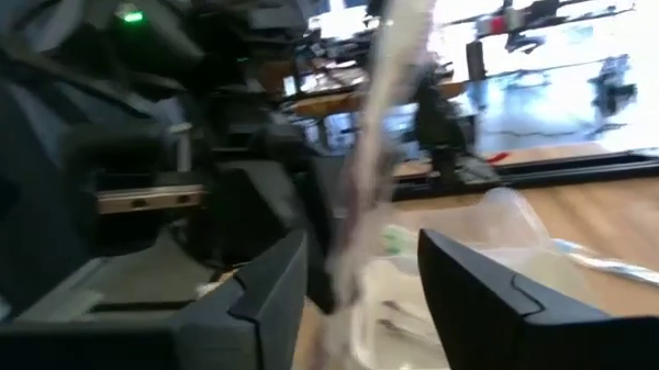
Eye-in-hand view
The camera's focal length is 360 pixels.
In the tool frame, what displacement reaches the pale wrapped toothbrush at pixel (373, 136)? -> 0.2 centimetres to the right / 2.8 centimetres up / 2.9 centimetres forward
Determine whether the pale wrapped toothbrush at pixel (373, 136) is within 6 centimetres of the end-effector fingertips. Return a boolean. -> True
